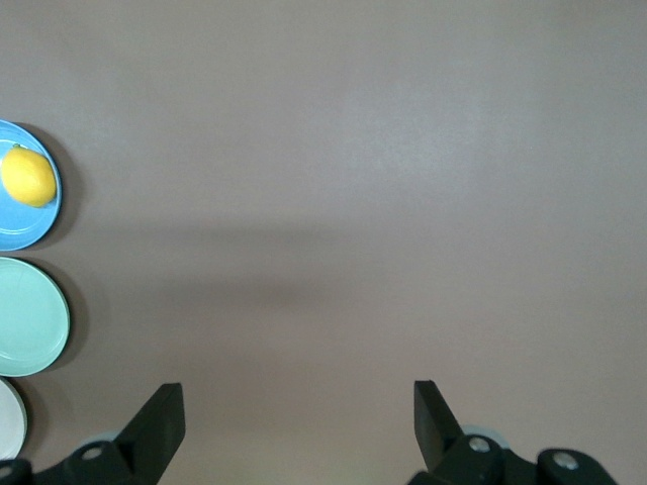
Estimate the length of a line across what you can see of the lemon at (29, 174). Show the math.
Actual size ~ 7.5 cm
Edge pixels: (20, 201), (38, 152)
Size in the image = sqrt((38 - 20)**2 + (201 - 152)**2) = 52 px
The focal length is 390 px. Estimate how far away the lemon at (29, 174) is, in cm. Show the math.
Distance = focal length * actual size / size in the image = 390 * 7.5 / 52 = 56.2 cm
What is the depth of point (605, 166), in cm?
55.3
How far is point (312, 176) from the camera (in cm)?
57.9
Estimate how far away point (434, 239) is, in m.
0.58
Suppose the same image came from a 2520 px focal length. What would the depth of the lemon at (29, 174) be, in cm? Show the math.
Distance = focal length * actual size / size in the image = 2520 * 7.5 / 52 = 363.5 cm
